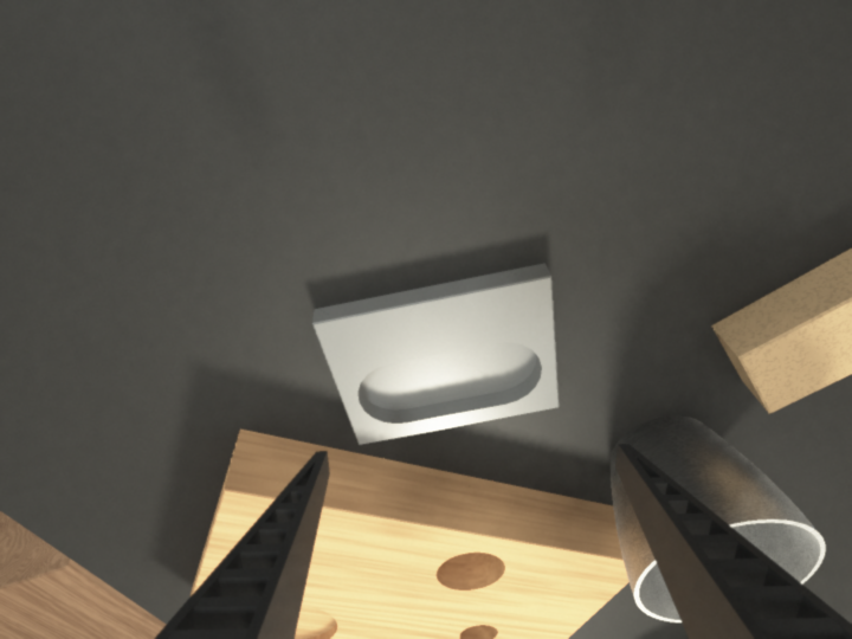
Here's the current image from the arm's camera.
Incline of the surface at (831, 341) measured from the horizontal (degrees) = 0
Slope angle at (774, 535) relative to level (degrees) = 81
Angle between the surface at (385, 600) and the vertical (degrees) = 90
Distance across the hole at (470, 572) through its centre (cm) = 3.1
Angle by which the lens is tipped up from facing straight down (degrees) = 36
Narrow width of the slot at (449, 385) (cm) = 3.1
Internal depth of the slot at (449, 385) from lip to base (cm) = 0.8
